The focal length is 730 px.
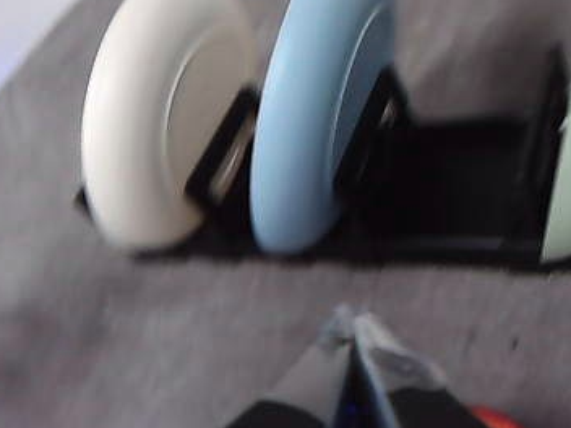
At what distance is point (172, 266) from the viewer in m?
0.570

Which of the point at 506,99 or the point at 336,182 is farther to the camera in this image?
the point at 506,99

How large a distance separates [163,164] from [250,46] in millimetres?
131

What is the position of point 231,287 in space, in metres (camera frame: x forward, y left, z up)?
(0.521, 0.038, -0.052)

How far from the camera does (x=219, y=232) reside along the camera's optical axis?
516mm

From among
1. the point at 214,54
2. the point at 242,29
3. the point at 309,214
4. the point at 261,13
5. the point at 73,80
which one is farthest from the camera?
the point at 73,80

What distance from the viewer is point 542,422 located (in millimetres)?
349

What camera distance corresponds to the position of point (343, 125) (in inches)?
15.62

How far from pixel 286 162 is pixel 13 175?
52.4 centimetres

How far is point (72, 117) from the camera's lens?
0.828m

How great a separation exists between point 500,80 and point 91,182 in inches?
11.45

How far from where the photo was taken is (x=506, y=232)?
0.412 m

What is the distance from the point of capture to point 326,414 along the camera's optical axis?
95 mm

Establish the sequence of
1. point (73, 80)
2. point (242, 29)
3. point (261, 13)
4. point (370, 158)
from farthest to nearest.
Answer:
point (73, 80) → point (261, 13) → point (242, 29) → point (370, 158)

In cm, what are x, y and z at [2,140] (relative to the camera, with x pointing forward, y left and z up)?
(87.7, 32.3, 8.6)

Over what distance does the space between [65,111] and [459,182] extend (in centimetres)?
52.8

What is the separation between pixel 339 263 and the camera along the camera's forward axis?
1.585 ft

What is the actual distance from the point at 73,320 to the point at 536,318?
1.184ft

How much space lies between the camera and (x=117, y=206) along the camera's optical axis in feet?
1.489

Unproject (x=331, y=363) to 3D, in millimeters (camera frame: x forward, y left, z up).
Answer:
(109, -7, -22)

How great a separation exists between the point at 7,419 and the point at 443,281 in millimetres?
332

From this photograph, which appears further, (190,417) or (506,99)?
(506,99)

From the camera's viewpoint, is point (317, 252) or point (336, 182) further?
point (317, 252)
